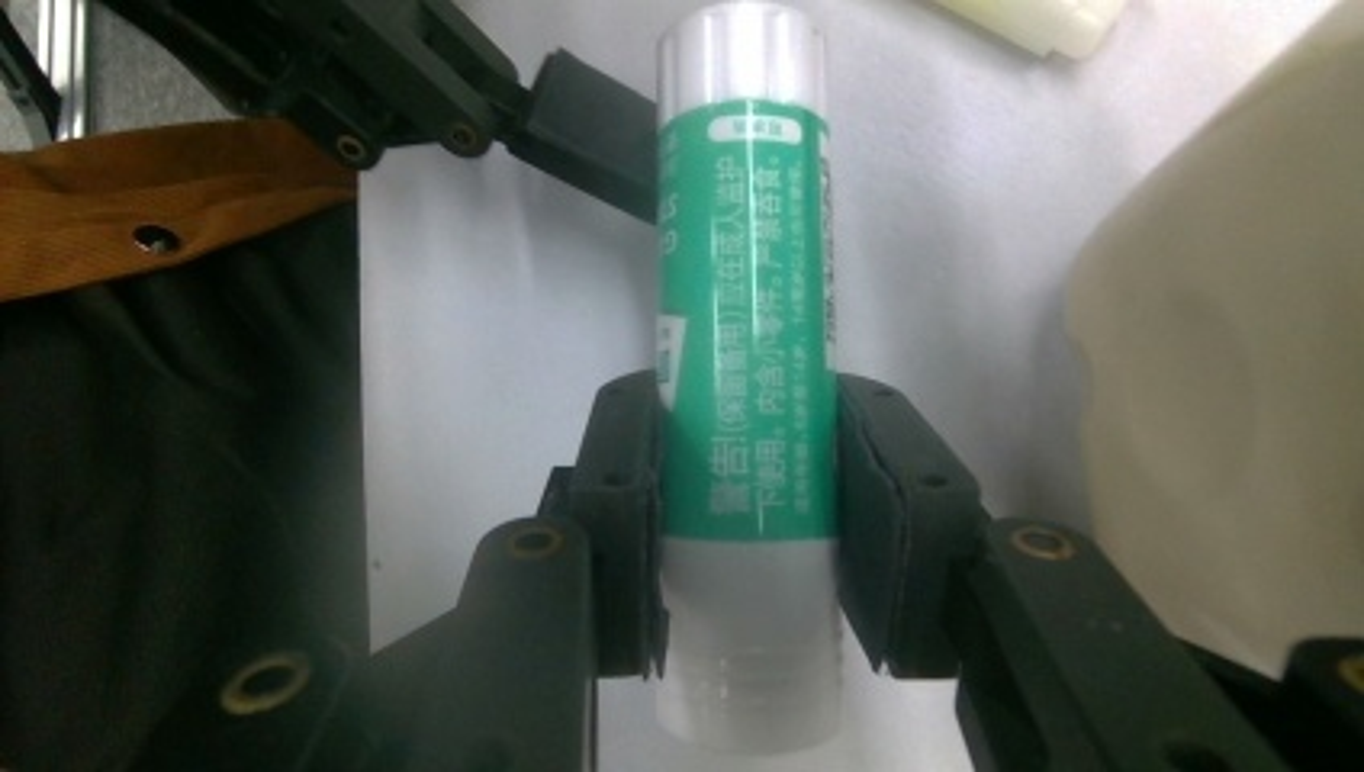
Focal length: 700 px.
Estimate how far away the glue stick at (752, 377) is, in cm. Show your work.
Real size ~ 2.0 cm
Endpoints: (661, 377), (834, 377)
Apparent size = 834 - 661 = 173 px
Depth = focal length * real size / apparent size = 700 * 2.0 / 173 = 8.1 cm
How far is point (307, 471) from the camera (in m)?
0.228
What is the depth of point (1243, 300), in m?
0.080
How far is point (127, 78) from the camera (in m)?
0.990
